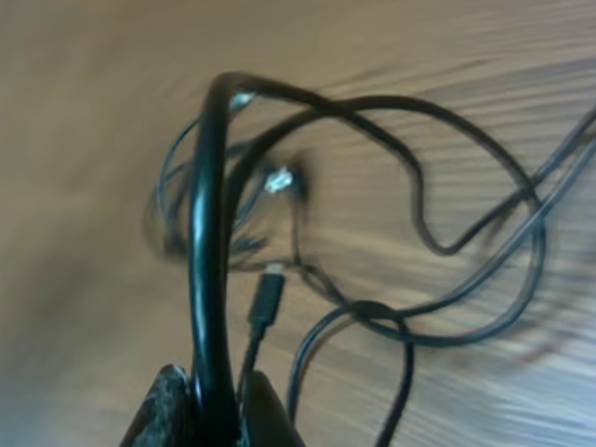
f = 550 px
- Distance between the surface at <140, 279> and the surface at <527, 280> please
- 30.5 centimeters.
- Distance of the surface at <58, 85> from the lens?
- 70.5 centimeters.
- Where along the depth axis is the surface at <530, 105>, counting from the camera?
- 32.3 centimeters.
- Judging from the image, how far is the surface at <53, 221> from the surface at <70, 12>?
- 37.1 centimeters.
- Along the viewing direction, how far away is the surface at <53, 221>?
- 58.6 centimeters.
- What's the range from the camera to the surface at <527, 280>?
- 29.3 centimeters.
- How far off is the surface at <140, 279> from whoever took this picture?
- 46.5 centimeters.
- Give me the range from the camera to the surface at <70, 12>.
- 77.1 centimeters.
